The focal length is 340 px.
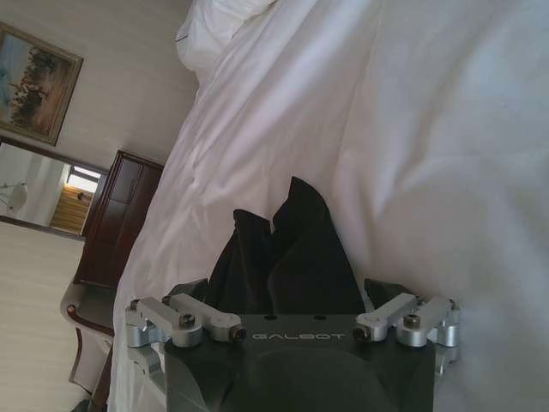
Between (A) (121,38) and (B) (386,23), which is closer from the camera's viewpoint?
(B) (386,23)

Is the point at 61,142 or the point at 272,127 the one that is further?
the point at 61,142

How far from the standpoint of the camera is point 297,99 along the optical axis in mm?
380

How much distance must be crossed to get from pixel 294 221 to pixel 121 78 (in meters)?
3.25

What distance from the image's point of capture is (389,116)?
0.705 ft

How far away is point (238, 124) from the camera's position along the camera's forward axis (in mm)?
501

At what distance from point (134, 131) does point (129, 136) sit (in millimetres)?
62

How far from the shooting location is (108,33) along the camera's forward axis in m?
2.90

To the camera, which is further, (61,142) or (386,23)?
(61,142)

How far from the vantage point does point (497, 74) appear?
6.07 inches

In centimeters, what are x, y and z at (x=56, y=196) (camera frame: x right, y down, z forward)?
(-190.1, -9.8, 295.7)

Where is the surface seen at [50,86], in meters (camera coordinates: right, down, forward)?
(-1.860, -1.028, 2.811)

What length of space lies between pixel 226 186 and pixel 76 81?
3069mm

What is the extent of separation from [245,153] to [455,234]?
0.33 meters

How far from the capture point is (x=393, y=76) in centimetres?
22.1

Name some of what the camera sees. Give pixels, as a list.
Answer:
- black t-shirt (287,258)

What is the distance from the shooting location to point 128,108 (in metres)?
3.06

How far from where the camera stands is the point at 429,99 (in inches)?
7.40
